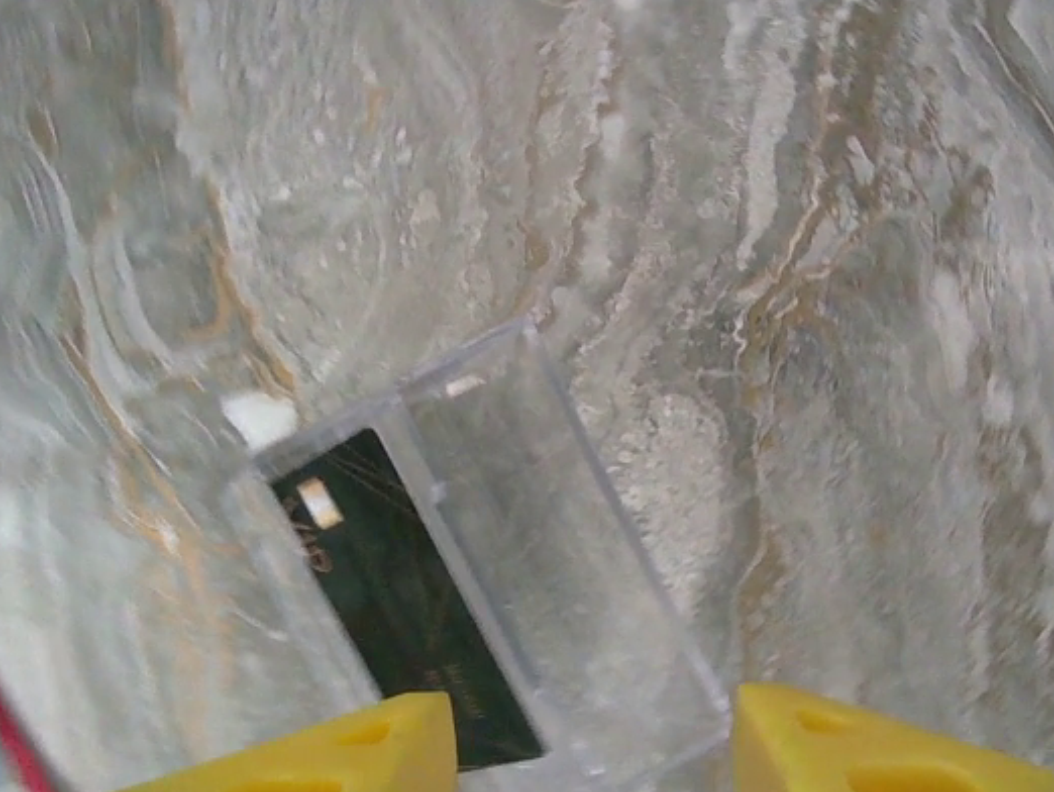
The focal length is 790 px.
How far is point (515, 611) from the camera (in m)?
0.23
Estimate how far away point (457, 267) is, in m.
0.23
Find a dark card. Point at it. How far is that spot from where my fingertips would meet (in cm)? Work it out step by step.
Where the fingertips would meet: at (595, 726), depth ~ 9.3 cm
Dark card: at (378, 568), depth ~ 17.9 cm
Ahead = object depth - fingertip depth = 17.9 - 9.3 = 8.6 cm
Right of the fingertips ~ -4.8 cm
Down from the fingertips ~ -0.3 cm
Straight-line distance = sqrt(ahead**2 + right**2 + down**2) = sqrt(8.6**2 + (-4.8)**2 + (-0.3)**2) = 9.9 cm
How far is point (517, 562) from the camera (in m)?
0.23
